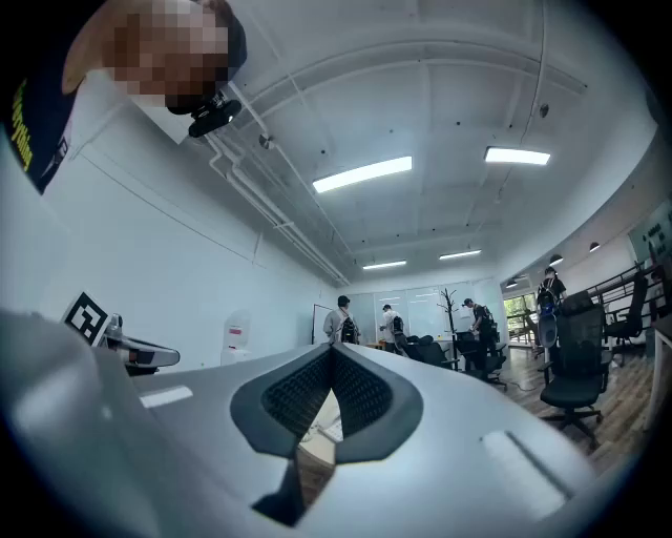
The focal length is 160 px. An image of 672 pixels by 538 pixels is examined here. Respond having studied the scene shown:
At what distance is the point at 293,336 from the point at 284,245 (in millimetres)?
1875

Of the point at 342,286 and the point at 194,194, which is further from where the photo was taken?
the point at 342,286

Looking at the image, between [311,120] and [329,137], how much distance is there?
35.5cm

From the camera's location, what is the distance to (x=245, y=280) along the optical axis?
2.175 meters

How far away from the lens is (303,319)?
11.292 ft

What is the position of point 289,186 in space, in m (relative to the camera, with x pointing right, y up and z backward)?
(-0.880, 1.512, -2.754)

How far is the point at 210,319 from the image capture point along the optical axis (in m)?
1.564

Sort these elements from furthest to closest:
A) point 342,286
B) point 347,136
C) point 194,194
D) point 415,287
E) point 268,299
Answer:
point 342,286
point 415,287
point 268,299
point 347,136
point 194,194

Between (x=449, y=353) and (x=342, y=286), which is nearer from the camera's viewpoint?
(x=449, y=353)

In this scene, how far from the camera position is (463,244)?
4460mm

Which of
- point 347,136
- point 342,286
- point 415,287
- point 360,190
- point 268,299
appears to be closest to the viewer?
point 347,136

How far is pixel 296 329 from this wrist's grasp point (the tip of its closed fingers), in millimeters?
3381

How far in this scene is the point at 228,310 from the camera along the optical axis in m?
1.825

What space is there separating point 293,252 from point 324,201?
4.326ft

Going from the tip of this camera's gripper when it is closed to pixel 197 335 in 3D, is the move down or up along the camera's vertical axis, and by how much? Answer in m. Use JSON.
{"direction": "down", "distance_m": 0.731}

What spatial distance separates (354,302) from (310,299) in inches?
78.84

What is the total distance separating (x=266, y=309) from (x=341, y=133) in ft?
9.705

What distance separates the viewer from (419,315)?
448.6 centimetres

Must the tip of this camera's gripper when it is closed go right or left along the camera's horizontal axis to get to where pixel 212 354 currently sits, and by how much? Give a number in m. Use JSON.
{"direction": "left", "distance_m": 1.468}

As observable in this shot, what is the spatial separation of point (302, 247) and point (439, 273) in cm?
441.3

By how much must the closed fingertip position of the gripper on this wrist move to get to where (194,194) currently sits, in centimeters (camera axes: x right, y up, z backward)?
(-177.9, 96.0, -140.6)

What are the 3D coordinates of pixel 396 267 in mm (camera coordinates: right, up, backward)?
(2090, -34, -5276)

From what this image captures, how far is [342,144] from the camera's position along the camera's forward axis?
2049 millimetres

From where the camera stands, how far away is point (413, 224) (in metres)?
3.938

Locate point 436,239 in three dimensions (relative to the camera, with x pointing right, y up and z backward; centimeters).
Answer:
(288.8, 78.8, -408.9)

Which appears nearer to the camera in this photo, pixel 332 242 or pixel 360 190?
pixel 360 190

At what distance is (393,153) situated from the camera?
2.159 m
